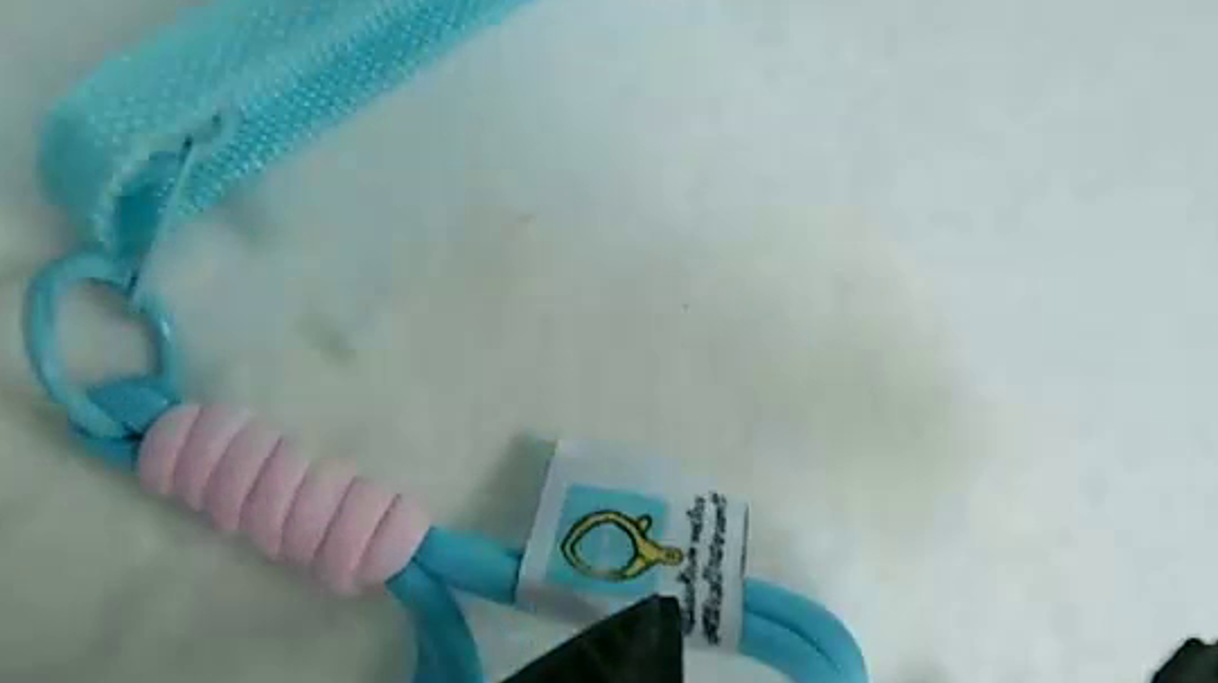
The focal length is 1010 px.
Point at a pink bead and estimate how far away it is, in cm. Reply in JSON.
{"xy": [276, 499], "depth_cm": 14.8}
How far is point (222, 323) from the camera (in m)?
0.16
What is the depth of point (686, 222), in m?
0.18
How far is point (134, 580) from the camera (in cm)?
15.2
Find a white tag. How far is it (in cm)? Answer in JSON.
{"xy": [628, 546], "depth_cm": 16.2}
